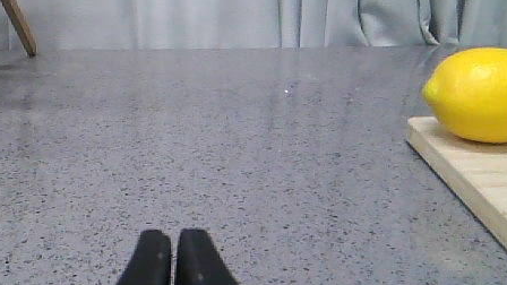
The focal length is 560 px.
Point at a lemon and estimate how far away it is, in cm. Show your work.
Pixel: (480, 93)
Opposite edges: (479, 48), (479, 140)
Apparent size = 140 - 48 = 92 px
Real size ≈ 6.2 cm
Distance = focal length · real size / apparent size = 560 · 6.2 / 92 = 37.7 cm
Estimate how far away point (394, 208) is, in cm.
34.3
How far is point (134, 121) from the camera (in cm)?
50.1
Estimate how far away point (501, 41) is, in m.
0.764
